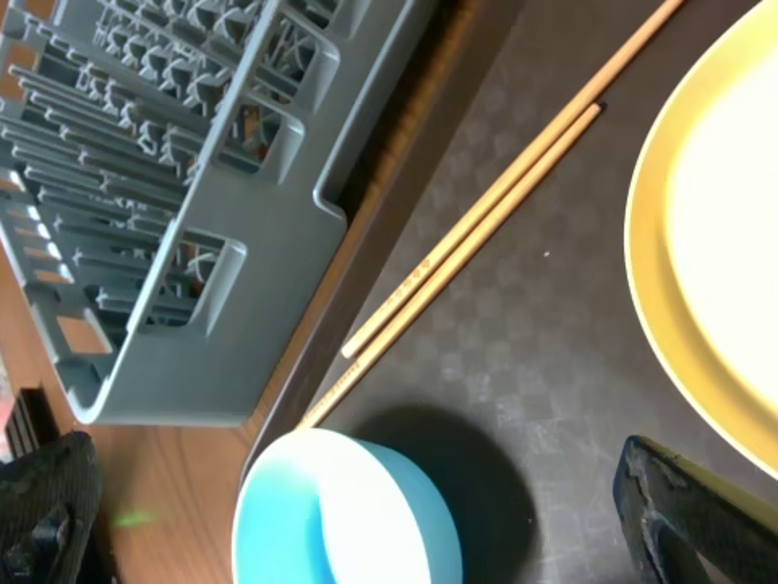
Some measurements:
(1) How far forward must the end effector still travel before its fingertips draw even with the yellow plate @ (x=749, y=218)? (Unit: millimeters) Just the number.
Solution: 106
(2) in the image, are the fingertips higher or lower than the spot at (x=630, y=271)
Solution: lower
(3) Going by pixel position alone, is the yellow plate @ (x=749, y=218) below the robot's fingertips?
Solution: no
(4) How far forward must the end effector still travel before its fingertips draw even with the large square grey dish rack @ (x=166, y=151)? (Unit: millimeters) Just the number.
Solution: 369
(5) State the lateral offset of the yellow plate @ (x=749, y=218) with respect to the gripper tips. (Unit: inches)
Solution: right 5.5
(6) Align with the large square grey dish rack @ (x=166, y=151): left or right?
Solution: left
